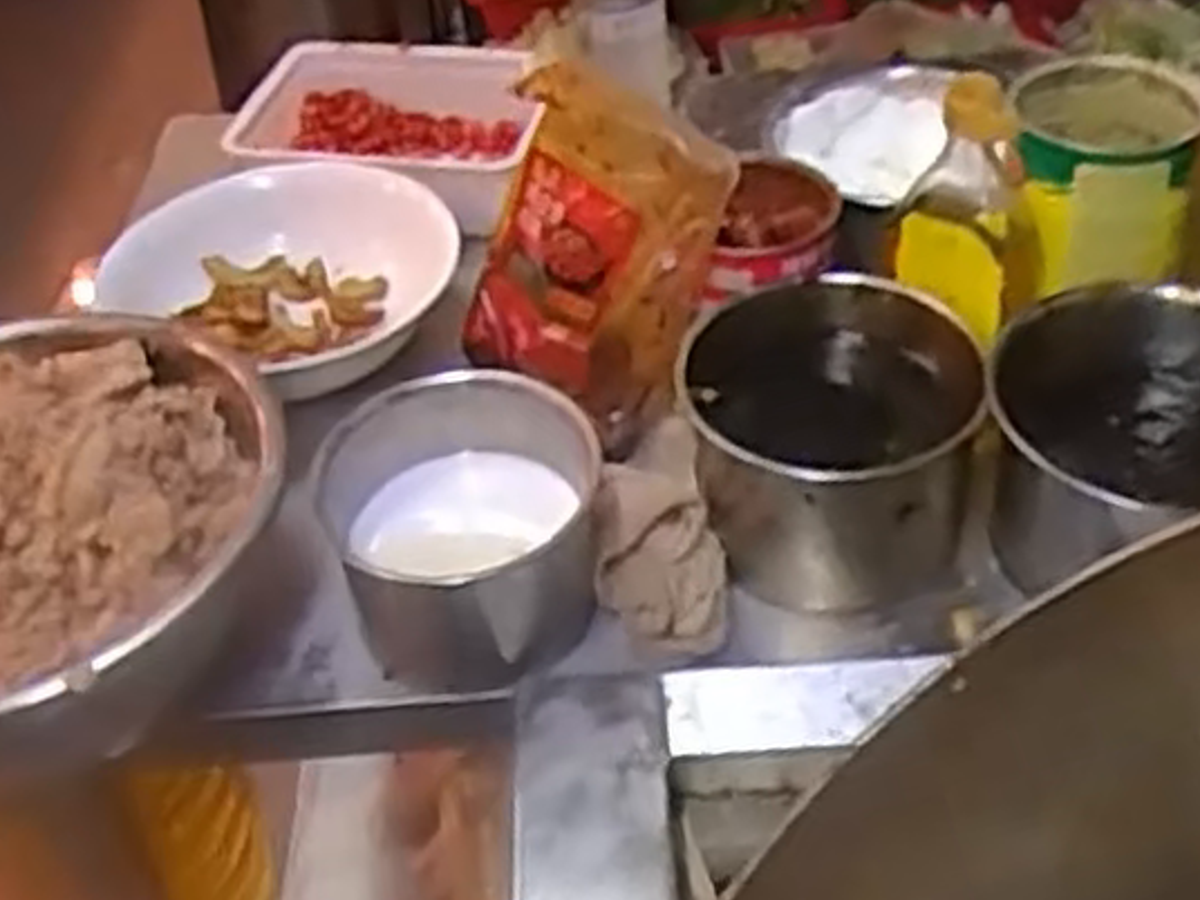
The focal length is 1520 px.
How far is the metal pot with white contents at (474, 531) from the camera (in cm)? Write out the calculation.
Edge pixels: (451, 370), (451, 695)
Physical size ≈ 15.9 cm
Size in pixels = 695 - 370 = 325 px
Depth = focal length × physical size / size in pixels = 1520 × 15.9 / 325 = 74.4 cm
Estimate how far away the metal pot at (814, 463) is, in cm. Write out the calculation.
Edge pixels: (833, 271), (833, 616)
Physical size ≈ 17.7 cm
Size in pixels = 616 - 271 = 345 px
Depth = focal length × physical size / size in pixels = 1520 × 17.7 / 345 = 78.0 cm
